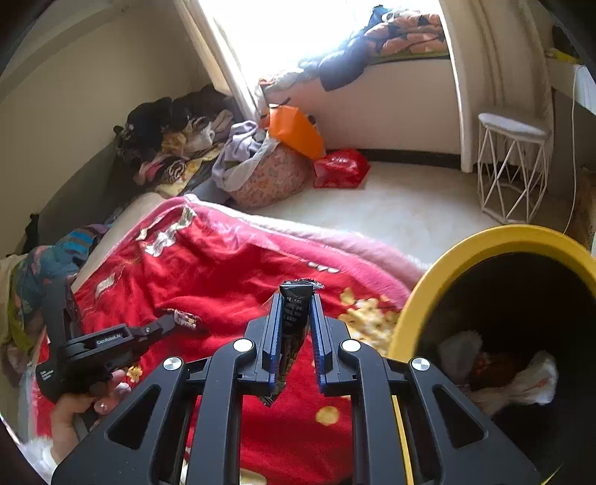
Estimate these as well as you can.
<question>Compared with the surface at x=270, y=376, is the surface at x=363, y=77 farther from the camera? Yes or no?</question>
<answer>yes</answer>
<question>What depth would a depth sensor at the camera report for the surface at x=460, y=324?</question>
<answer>0.206 m</answer>
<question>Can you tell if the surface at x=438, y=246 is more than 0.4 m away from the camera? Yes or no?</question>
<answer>yes</answer>
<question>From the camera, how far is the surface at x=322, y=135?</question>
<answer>1.489 m</answer>
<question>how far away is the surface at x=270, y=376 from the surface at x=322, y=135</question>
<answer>1.652 m</answer>
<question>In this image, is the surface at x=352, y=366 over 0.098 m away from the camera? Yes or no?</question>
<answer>no</answer>
